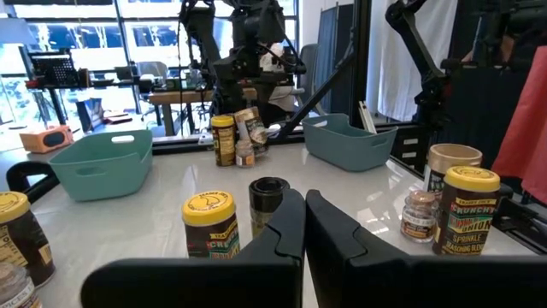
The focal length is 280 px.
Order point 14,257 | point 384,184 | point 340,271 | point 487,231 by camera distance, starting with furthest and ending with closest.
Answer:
point 384,184, point 487,231, point 14,257, point 340,271

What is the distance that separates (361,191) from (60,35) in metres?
3.748

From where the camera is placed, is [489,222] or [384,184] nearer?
[489,222]

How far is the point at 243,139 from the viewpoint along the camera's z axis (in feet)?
2.123

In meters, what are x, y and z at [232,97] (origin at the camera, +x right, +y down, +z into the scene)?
(-0.105, -0.139, 0.659)

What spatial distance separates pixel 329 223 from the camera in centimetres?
7.6

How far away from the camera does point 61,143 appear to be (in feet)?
5.715

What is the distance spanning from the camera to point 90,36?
3.031 meters

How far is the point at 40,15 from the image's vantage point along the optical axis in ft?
9.440

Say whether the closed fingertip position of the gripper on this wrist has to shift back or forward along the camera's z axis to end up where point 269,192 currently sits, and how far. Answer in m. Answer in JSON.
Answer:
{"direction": "forward", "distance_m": 0.184}

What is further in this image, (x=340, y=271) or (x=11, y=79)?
(x=11, y=79)

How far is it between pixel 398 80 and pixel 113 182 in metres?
2.869

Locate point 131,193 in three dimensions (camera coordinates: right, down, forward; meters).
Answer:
(-0.288, 0.074, 0.548)

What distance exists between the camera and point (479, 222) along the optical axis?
323 mm

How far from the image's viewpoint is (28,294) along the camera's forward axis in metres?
0.264

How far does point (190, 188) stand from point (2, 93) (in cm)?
355.6

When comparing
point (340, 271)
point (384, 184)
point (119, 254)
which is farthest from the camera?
point (384, 184)

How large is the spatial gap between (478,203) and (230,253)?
28.3 cm

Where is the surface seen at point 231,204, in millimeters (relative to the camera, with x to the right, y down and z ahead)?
(-42, 45, 257)

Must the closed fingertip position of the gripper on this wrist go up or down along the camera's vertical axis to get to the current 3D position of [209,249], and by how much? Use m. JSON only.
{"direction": "down", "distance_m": 0.067}

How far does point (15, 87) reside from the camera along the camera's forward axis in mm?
2849

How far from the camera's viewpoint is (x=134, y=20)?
3.068 m

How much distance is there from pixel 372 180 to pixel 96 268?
511 mm

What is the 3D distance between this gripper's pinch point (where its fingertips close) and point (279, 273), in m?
0.075

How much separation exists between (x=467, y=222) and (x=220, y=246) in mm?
288

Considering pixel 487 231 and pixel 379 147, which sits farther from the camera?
pixel 379 147

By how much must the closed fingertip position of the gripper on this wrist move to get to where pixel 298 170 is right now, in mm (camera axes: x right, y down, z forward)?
(43, 14, 540)
